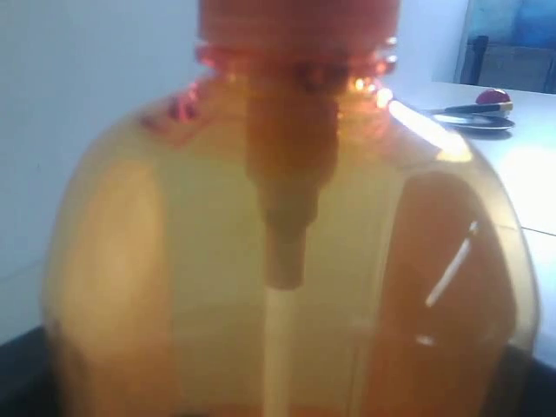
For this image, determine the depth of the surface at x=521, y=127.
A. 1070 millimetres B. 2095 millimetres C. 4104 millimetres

A

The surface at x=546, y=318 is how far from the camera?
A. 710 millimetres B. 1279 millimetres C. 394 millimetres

C

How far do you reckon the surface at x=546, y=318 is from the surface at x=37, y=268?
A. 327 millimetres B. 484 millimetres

B

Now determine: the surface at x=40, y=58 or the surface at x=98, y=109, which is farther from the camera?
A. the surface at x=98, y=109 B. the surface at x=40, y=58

A

